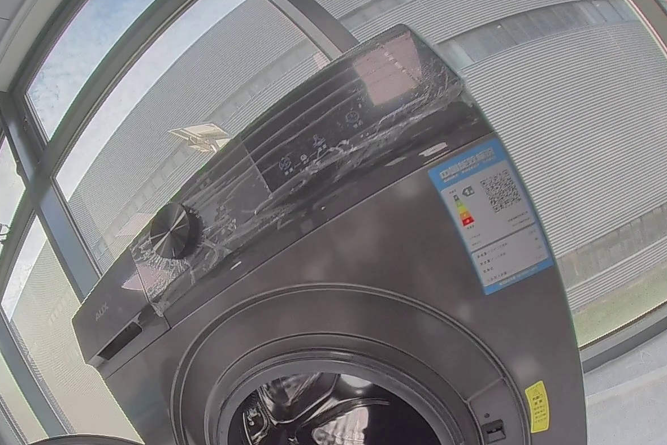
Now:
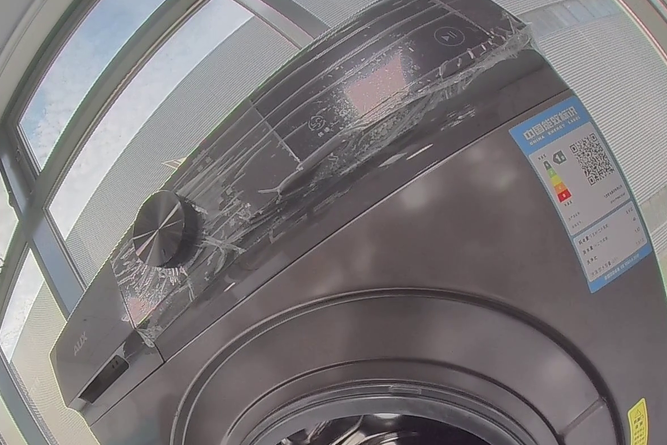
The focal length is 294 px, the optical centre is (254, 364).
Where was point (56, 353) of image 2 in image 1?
[78, 319]
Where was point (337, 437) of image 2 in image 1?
[314, 401]
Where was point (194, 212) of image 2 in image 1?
[196, 219]
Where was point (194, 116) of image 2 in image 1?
[201, 93]
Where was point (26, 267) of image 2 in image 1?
[31, 234]
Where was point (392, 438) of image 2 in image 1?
[358, 405]
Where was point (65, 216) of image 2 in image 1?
[69, 180]
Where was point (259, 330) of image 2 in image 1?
[242, 308]
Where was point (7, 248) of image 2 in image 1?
[13, 215]
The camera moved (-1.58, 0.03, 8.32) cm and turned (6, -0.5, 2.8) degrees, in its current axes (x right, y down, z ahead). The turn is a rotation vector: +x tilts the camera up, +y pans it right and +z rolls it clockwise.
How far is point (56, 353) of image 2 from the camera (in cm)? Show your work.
In image 1: (78, 319)
Lens distortion: too large to triangulate
Estimated depth ~ 35.0 cm
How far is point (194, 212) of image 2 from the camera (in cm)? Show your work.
In image 1: (196, 219)
Lens distortion: too large to triangulate
Estimated depth ~ 19.8 cm
